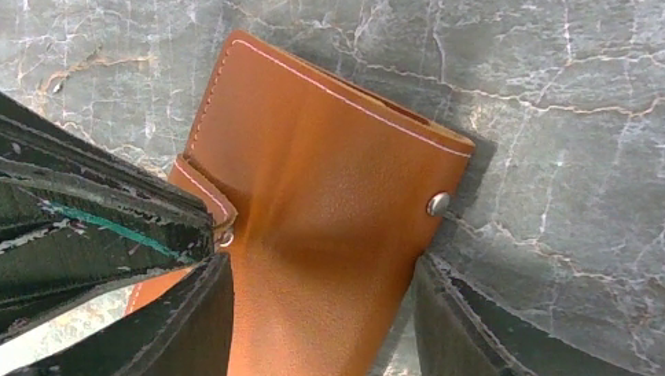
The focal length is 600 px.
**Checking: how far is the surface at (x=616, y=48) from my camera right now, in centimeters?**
About 12.9 cm.

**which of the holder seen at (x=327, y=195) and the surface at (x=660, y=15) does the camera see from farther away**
The holder seen at (x=327, y=195).

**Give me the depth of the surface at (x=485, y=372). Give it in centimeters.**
About 8.1 cm.

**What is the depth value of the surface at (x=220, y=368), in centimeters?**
About 12.7 cm.

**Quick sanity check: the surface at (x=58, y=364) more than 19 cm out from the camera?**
Nope.

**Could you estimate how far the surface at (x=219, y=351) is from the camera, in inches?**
About 4.9 in.

